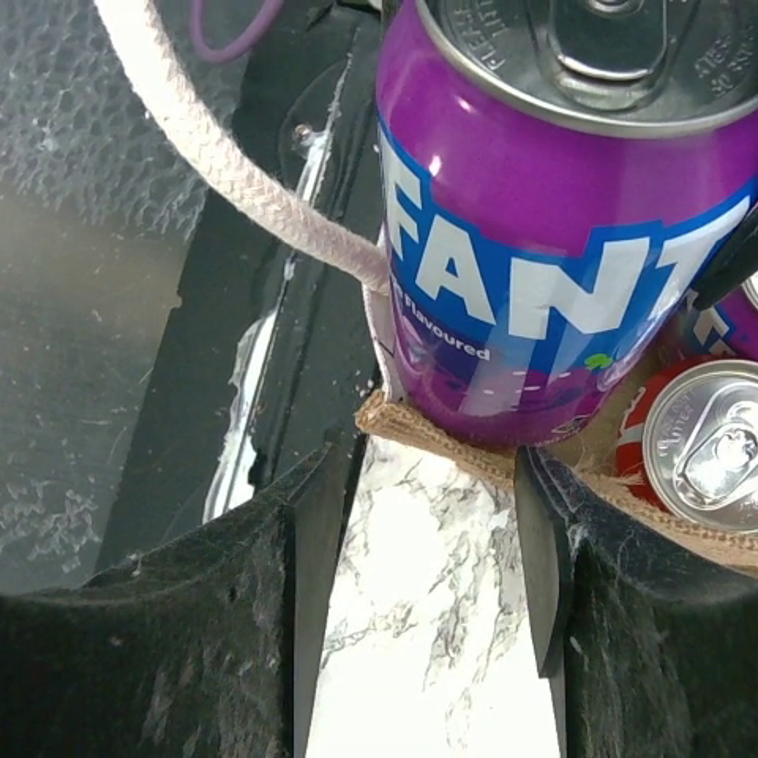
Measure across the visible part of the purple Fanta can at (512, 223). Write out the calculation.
Actual span ≈ 5.6 cm
Endpoints: (387, 223), (736, 223)
Apparent span = 736 − 387 = 349 px
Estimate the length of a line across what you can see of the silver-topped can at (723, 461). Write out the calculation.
Actual span ≈ 5.0 cm
Endpoints: (703, 523), (756, 364)
Apparent span = √((756 − 703)² + (523 − 364)²) = 168 px
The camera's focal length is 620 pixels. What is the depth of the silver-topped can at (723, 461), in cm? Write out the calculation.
Distance from the camera = focal length × actual span / apparent span = 620 × 5.0 / 168 = 18.5 cm
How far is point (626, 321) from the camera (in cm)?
10.5
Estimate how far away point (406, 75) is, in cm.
8.7
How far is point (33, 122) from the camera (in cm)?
38.4
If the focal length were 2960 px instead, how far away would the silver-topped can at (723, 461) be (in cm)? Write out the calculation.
Distance from the camera = focal length × actual span / apparent span = 2960 × 5.0 / 168 = 88.1 cm
